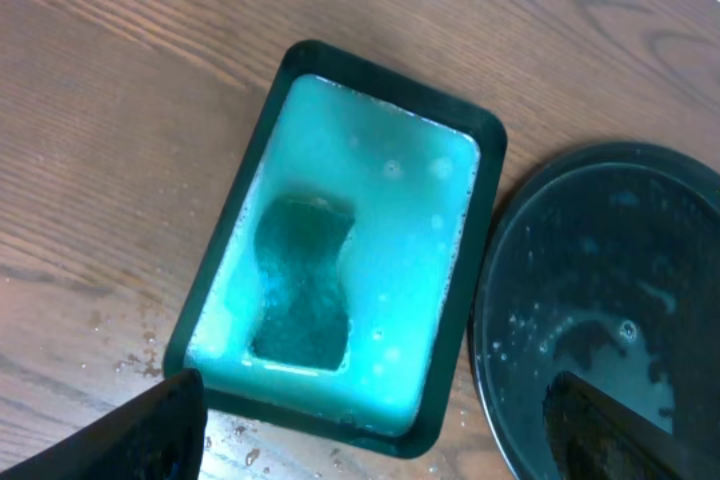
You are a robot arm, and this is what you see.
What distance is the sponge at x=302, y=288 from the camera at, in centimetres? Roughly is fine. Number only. 32
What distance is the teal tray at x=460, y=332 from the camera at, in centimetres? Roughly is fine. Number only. 34
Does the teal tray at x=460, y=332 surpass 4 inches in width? Yes
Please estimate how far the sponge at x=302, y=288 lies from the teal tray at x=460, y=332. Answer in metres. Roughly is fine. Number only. 0.13
